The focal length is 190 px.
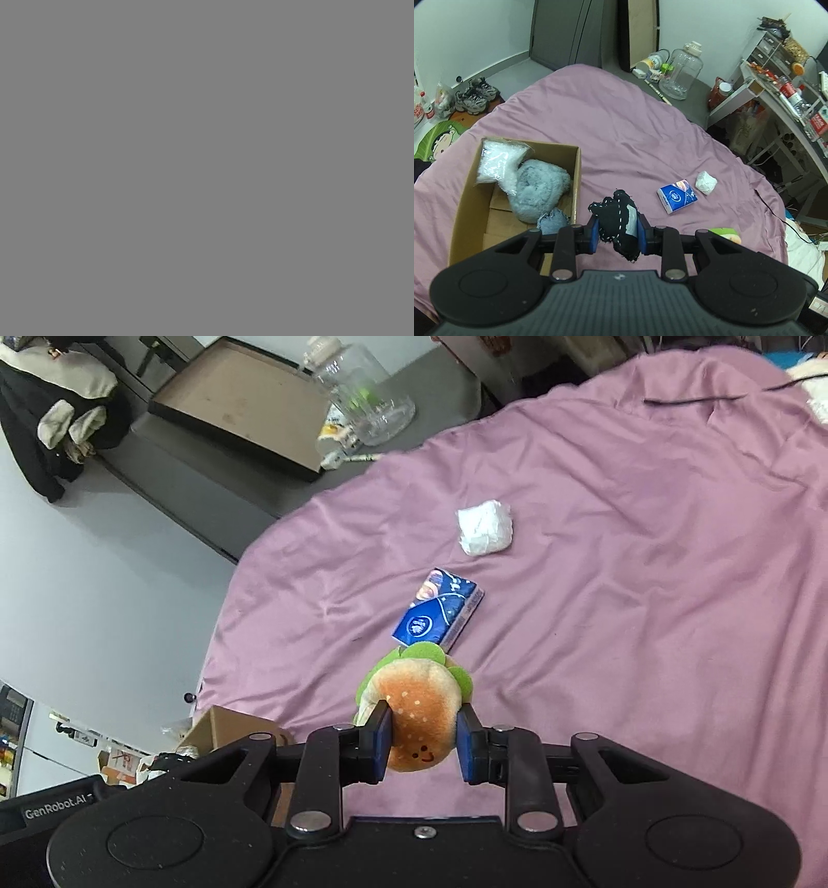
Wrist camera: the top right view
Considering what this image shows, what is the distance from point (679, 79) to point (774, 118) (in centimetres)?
55.7

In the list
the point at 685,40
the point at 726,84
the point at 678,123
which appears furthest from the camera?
the point at 685,40

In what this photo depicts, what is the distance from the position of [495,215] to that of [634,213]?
252 millimetres

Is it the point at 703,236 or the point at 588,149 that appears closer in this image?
the point at 703,236

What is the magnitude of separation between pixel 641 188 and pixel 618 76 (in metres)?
0.475

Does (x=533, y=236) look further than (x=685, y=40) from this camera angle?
No

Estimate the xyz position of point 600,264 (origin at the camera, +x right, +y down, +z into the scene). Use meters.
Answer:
(-0.028, 0.141, 0.270)

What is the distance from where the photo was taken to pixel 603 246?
0.290 m

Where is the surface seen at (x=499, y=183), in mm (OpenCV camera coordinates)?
(-157, 15, 218)

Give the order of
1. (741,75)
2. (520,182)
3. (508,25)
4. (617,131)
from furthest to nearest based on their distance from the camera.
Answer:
1. (508,25)
2. (741,75)
3. (617,131)
4. (520,182)

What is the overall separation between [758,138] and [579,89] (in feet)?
2.653

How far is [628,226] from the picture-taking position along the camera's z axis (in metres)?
0.129

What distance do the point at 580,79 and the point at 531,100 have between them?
16.2 cm

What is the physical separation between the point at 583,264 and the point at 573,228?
0.643ft

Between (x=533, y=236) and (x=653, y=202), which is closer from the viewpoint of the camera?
(x=533, y=236)

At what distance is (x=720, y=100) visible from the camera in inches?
25.36

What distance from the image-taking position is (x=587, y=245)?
0.324 ft

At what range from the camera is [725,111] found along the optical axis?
59.2cm

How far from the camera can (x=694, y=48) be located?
51.9 centimetres

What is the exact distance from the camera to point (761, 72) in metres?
0.476

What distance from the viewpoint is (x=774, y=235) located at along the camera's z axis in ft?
1.303

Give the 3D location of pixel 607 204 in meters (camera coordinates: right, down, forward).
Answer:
(-0.008, 0.024, 0.143)

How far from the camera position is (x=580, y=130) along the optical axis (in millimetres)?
407
